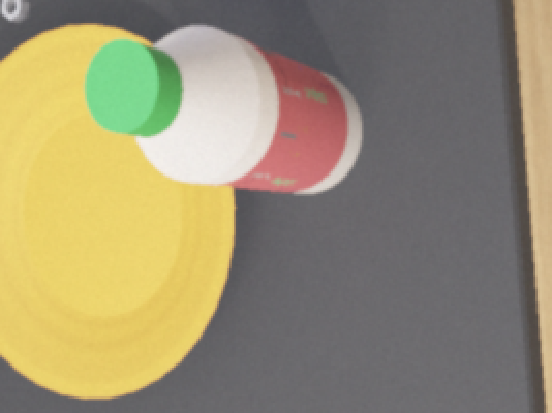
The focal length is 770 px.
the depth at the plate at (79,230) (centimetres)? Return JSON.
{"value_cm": 43.3}
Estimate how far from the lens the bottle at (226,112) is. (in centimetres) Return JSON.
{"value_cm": 27.3}
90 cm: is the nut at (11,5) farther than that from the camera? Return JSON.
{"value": false}
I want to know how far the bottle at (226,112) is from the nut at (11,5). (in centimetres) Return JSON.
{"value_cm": 24.2}
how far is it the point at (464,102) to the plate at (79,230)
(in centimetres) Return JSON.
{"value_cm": 22.0}
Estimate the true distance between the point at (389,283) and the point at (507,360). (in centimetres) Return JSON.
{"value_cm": 6.3}
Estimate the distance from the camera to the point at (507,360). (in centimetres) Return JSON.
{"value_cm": 31.9}
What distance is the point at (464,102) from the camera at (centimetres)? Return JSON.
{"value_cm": 33.3}
